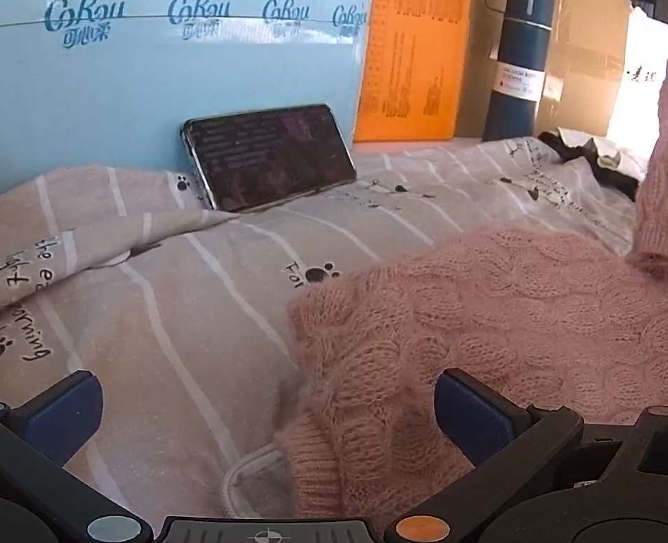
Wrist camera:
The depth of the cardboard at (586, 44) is 0.73 meters.
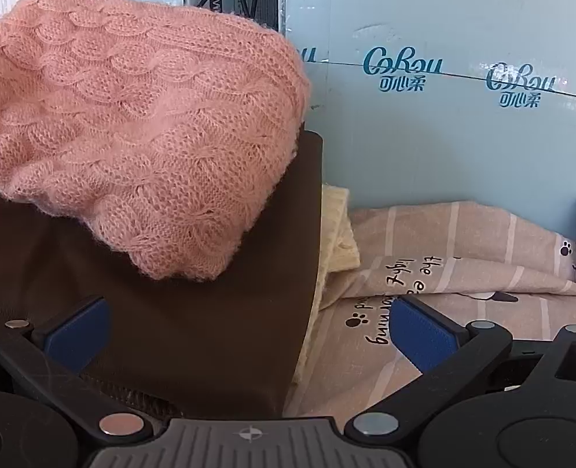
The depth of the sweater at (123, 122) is 0.21 meters.
